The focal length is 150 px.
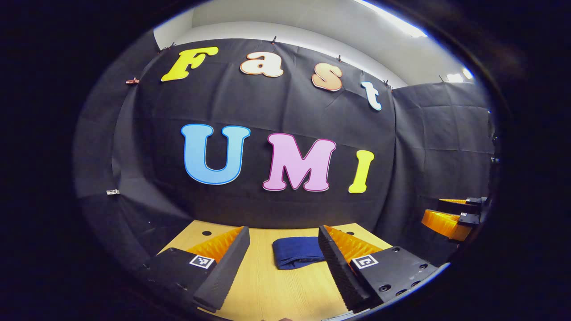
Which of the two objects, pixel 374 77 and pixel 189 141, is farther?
pixel 374 77

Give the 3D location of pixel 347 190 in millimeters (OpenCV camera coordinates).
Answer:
(348, 171, 717)

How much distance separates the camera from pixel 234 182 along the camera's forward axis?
1.969 feet

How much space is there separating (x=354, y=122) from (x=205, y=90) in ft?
2.502

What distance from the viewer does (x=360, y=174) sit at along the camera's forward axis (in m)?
0.714

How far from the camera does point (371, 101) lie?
2.247ft

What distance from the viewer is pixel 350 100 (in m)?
0.664

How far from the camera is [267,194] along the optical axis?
2.092ft

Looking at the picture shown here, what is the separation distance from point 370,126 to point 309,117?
0.396m

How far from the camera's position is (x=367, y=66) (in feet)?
2.276

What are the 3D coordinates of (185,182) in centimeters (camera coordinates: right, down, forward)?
(-47.2, 10.8, 56.0)

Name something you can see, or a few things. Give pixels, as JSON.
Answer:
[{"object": "wooden table", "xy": [267, 285]}]

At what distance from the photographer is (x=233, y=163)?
575mm

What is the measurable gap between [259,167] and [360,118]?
0.615m

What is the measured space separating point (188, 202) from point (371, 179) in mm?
1033

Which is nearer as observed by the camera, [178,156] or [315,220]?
[178,156]

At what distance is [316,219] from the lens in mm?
710
